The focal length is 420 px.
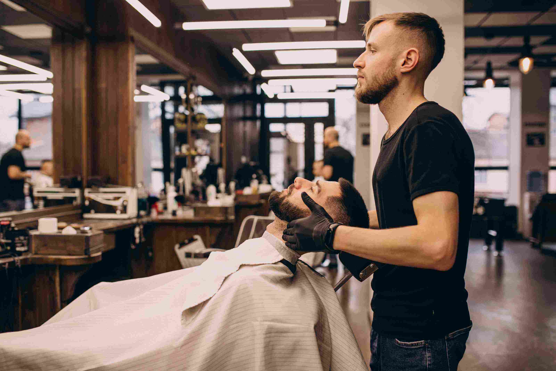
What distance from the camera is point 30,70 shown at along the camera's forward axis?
3213mm

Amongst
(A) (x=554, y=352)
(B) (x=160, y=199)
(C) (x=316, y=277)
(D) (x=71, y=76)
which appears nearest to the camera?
(C) (x=316, y=277)

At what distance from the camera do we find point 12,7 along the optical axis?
294 centimetres

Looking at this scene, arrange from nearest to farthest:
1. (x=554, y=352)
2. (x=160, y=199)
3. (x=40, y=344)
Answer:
1. (x=40, y=344)
2. (x=554, y=352)
3. (x=160, y=199)

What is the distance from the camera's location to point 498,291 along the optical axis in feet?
14.8

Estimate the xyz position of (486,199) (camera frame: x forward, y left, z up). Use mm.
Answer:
(6637, -3325, -222)

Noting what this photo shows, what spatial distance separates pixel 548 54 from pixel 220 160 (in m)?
6.31

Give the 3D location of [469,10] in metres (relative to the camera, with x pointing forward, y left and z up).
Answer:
(5.42, -2.49, 2.28)

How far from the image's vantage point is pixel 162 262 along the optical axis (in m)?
3.98

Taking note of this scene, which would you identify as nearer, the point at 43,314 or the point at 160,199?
the point at 43,314

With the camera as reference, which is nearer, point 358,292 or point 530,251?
point 358,292

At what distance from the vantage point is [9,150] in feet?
9.50

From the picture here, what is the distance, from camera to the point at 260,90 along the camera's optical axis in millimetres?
9680

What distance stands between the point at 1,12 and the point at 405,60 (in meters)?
2.97

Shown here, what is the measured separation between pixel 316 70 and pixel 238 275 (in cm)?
484

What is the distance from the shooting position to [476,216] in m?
6.47

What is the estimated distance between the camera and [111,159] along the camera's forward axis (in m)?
4.06

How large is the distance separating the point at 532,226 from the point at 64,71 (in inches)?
308

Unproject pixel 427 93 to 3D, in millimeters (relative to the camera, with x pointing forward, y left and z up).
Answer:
(2994, -1080, 661)

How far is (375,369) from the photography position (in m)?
1.17

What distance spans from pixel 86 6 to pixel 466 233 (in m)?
4.06

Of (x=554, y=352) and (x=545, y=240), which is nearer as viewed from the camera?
(x=554, y=352)

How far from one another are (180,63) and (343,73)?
2260mm
